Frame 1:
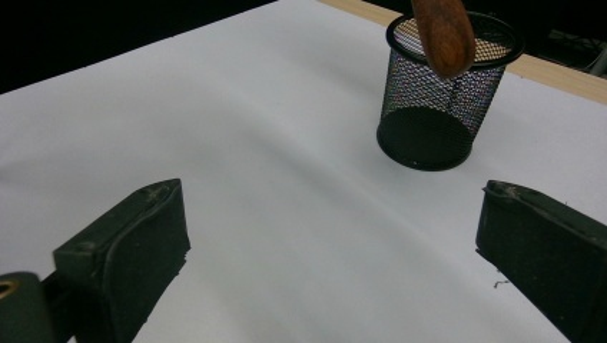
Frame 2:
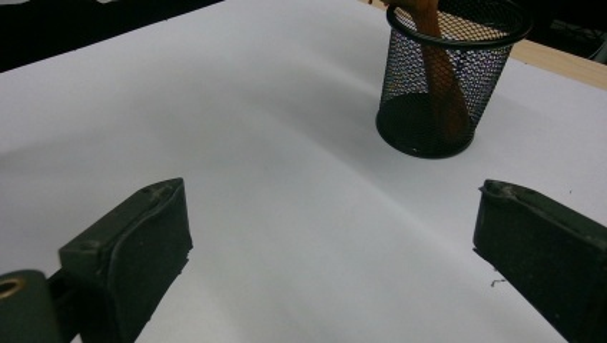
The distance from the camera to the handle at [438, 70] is 0.197 m.
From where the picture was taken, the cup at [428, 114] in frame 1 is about 0.225 m away.
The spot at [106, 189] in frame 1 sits 0.265 m from the camera.
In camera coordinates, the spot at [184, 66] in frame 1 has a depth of 0.402 m.
